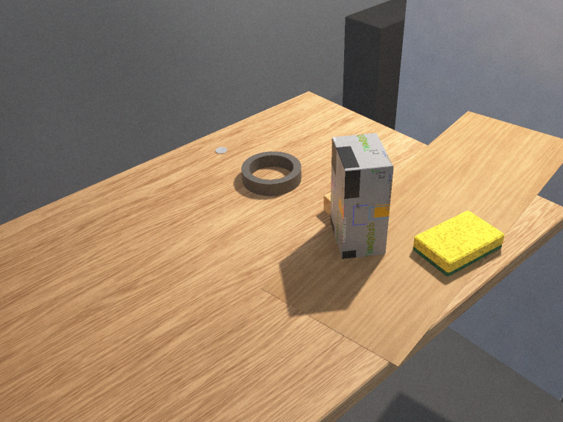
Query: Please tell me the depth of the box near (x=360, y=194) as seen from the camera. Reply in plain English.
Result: Estimated at 79 centimeters.
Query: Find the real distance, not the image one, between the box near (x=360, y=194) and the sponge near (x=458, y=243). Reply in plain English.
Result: About 16 centimeters, straight-line.
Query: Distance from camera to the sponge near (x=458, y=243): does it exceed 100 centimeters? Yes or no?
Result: No.
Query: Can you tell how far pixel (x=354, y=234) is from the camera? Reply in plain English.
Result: About 83 centimeters from the camera.
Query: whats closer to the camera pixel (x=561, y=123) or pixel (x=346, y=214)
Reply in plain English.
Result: The nearer one is pixel (x=346, y=214).
